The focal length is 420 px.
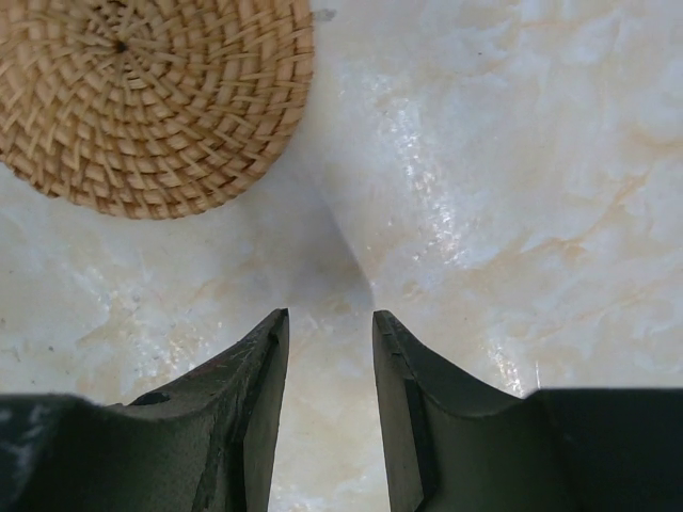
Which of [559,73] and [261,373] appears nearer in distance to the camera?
[261,373]

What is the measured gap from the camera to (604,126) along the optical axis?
14.1 cm

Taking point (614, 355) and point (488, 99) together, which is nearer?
point (488, 99)

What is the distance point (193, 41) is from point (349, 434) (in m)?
0.16

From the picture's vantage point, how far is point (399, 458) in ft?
0.30

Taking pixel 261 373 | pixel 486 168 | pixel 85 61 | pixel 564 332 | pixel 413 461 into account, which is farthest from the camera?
pixel 564 332

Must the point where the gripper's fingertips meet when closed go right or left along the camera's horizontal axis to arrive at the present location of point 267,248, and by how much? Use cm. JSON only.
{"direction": "left", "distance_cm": 2.2}

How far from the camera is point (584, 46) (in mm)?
131

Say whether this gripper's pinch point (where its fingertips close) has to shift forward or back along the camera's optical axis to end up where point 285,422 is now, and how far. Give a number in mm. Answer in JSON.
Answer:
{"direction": "forward", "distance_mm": 29}

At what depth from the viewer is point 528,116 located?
5.45 inches

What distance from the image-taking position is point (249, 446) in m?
0.08

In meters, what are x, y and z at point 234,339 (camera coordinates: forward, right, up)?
(0.161, -0.041, -0.031)

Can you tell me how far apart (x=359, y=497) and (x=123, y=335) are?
0.431ft

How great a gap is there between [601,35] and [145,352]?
0.19 m

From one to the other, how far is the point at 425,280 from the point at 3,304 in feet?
0.50

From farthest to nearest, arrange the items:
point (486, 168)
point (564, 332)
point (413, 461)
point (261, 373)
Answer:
point (564, 332) > point (486, 168) > point (261, 373) > point (413, 461)

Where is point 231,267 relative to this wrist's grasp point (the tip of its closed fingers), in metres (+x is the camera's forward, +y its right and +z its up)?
(0.001, -0.036, 0.017)

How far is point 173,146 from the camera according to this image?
12.8 centimetres

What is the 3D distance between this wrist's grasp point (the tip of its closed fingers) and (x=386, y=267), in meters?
0.03

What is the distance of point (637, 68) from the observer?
13.5 cm

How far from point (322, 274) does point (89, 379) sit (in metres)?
0.10

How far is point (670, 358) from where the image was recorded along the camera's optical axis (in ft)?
0.60

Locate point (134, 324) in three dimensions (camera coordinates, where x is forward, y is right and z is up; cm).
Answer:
(15.5, -7.7, -2.4)

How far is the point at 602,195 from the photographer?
151 mm

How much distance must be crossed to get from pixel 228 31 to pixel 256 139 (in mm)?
31

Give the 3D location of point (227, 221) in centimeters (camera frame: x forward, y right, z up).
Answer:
(14.3, -3.9, 1.3)

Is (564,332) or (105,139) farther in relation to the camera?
(564,332)
